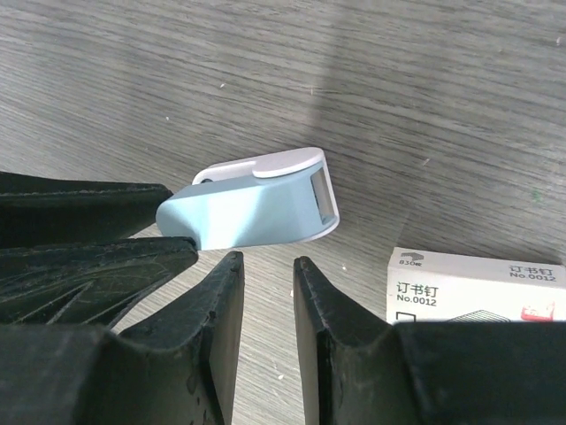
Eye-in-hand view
What's the z-distance of the point at x=494, y=284 from the camera (meters)? Answer: 0.120 meters
which one closer to camera, the point at x=535, y=390 or the point at x=65, y=81? Answer: the point at x=535, y=390
How much farther into the scene does the point at x=259, y=370 lie than the point at x=210, y=364 (meters)? Answer: 0.140 meters
Work out how far the point at x=317, y=166 is from the camera's viewpoint. Give it in meters. Answer: 0.125 meters
Quick one: depth of the point at x=289, y=202 (meters)? Answer: 0.124 meters
Measure the straight-line distance from the point at x=494, y=284 to the point at x=289, y=202. Give it in meters. Answer: 0.070 meters
Using depth, how far is the point at x=259, y=370 from the point at x=317, y=166 (meters)? Answer: 0.139 meters
